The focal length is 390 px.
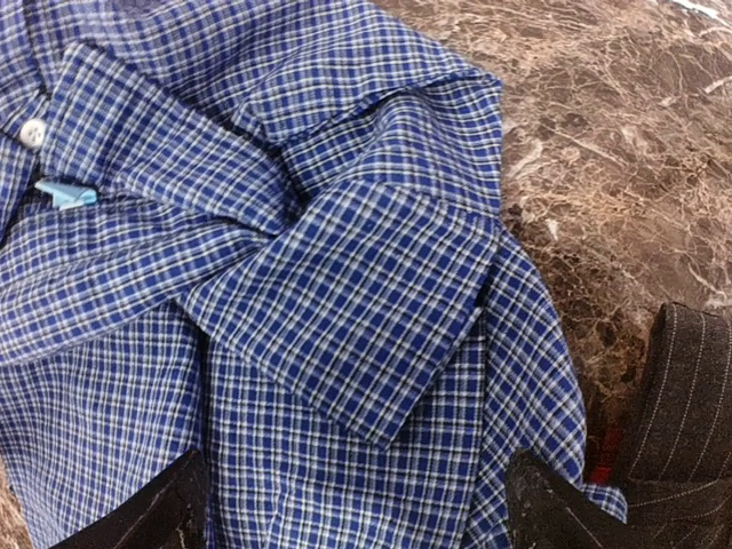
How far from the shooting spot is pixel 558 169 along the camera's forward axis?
0.148m

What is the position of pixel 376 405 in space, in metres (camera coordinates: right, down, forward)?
(0.007, 0.040, 0.117)

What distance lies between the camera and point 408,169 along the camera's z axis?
122 mm

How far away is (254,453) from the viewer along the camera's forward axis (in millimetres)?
132

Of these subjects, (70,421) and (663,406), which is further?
(70,421)

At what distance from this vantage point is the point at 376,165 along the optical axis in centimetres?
12.3

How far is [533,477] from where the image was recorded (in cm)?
7.7

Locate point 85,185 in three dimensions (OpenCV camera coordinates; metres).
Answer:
(-0.110, -0.036, 0.130)

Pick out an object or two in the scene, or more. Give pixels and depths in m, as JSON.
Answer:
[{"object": "sleeve cuff", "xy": [356, 310], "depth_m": 0.122}]

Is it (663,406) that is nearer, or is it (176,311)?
(663,406)

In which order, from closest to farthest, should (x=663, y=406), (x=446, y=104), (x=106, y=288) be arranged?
1. (x=663, y=406)
2. (x=106, y=288)
3. (x=446, y=104)

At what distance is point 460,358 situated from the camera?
0.122m

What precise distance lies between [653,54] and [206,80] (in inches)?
8.87

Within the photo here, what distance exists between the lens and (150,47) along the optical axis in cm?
10.9

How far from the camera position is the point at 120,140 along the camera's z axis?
0.127m

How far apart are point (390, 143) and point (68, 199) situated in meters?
0.126

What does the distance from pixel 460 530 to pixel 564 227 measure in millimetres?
121

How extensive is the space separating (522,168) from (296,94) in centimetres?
9.7
